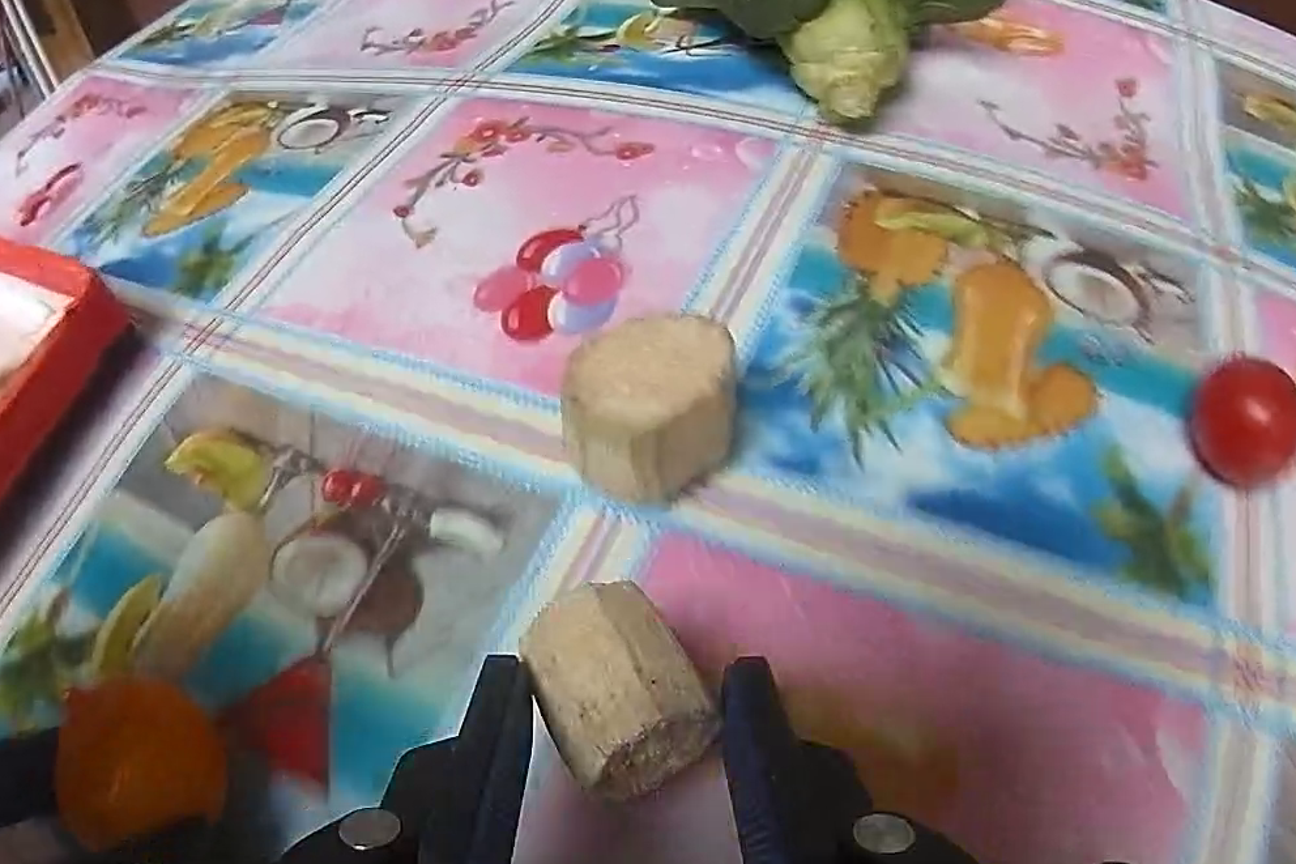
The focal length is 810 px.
[request] What depth does the camera see the small red tomato @ <1244, 408> at?
[reply] 140 mm
[request] open gripper how much for the beige chunk @ <619, 692>?
[reply] 23 mm
[request] From where this photo was taken, how far away is the beige chunk @ <619, 692>?
[reply] 110 mm
[request] Check the length of the beige chunk @ <619, 692>.
[reply] 33 mm
